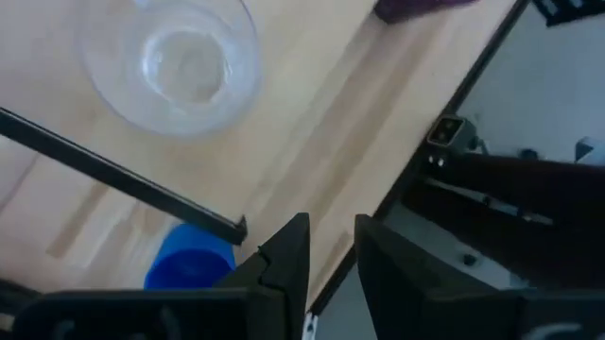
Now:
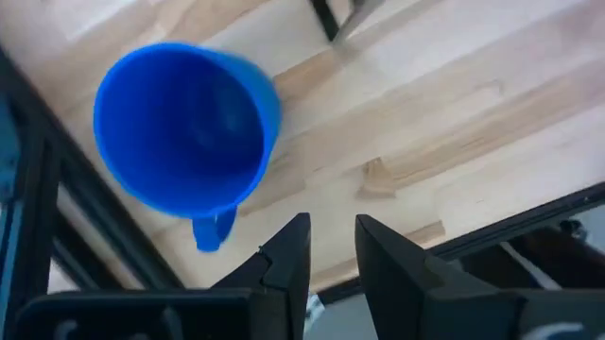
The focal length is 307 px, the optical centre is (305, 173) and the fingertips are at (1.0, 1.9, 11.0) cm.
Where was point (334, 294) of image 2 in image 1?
[318, 306]
